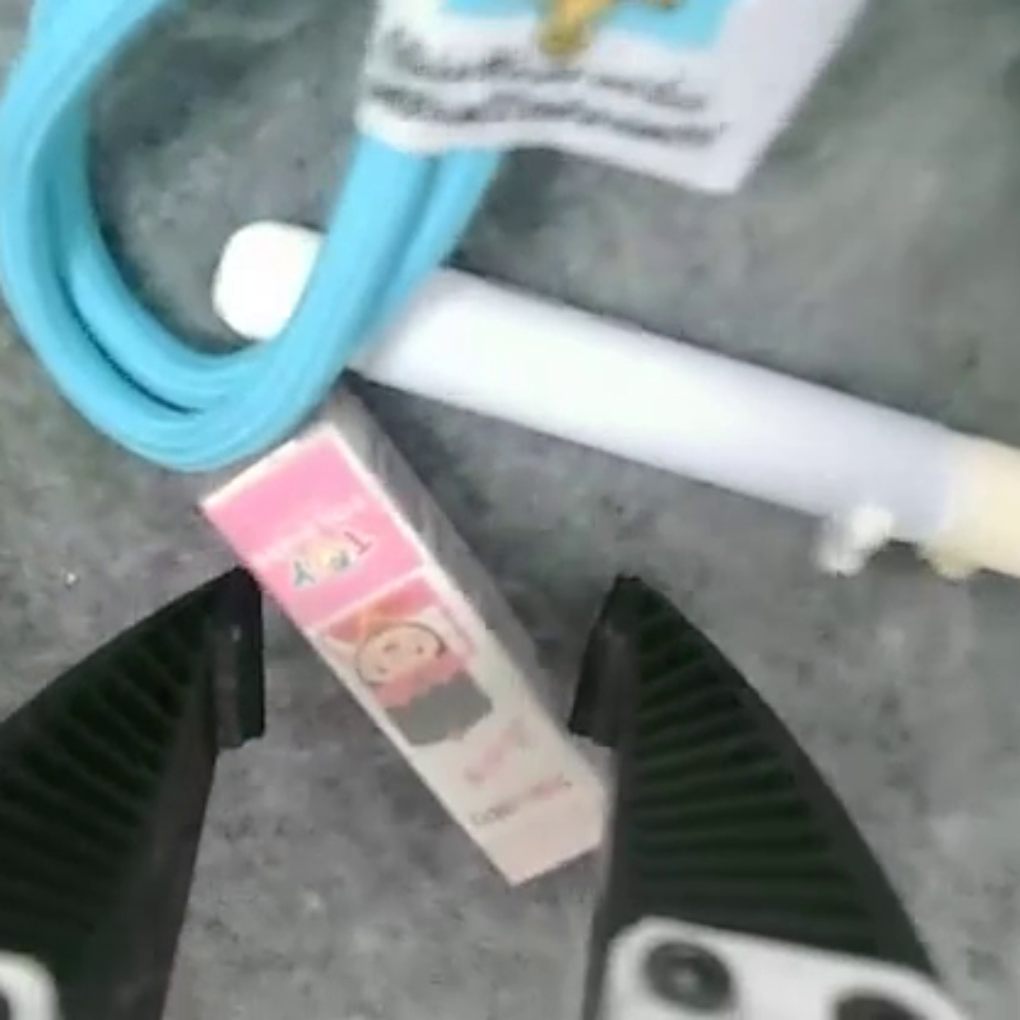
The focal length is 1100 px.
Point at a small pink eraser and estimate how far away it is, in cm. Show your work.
Pixel: (333, 520)
Opposite edges: (361, 701), (498, 599)
Size in the image = √((498 - 361)² + (701 - 599)²) = 171 px
Real size ≈ 1.8 cm
Depth = focal length · real size / size in the image = 1100 · 1.8 / 171 = 11.6 cm
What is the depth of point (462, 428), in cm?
11.5
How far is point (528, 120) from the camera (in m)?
0.078
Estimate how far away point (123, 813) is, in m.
0.093
